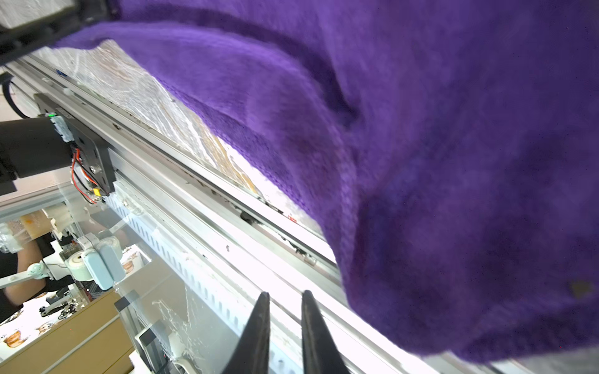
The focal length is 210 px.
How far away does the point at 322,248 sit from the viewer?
4.68 inches

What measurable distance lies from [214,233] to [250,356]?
12.3 cm

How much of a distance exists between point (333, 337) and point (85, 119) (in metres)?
0.335

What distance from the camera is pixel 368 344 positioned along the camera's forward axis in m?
0.122

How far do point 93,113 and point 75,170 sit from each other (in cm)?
8.3

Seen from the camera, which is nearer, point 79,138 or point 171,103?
point 171,103

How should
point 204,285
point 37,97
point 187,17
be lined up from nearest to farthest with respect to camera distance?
point 187,17
point 204,285
point 37,97

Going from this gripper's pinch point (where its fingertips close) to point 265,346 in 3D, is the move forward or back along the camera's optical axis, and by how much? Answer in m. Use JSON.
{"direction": "back", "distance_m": 0.023}

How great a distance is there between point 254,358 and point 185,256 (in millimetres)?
181

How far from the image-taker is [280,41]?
70mm

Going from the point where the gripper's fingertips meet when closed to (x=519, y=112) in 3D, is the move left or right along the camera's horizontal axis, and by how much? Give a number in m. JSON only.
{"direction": "right", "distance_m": 0.059}

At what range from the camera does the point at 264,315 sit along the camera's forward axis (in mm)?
77

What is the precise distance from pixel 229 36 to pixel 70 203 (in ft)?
2.204

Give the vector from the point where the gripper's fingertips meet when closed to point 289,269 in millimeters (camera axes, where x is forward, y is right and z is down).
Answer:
(44, 3, 3)

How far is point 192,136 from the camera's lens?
0.460 feet

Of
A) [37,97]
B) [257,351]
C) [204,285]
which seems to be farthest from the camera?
[37,97]

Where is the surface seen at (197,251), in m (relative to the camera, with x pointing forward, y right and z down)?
(0.203, -0.086, 0.061)

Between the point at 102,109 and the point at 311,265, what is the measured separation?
27.7 cm

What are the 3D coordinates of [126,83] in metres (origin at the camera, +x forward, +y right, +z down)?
(0.162, -0.123, -0.073)

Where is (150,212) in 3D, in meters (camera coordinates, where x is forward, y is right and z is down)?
(0.232, -0.150, 0.030)

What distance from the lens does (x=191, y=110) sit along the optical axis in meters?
0.131

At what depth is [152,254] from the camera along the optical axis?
28.3 centimetres

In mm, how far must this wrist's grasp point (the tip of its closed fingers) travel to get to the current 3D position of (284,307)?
70

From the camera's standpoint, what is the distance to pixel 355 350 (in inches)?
4.99

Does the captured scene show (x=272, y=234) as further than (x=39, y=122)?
No

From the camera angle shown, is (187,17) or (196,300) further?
(196,300)

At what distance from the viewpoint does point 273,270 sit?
0.149 meters
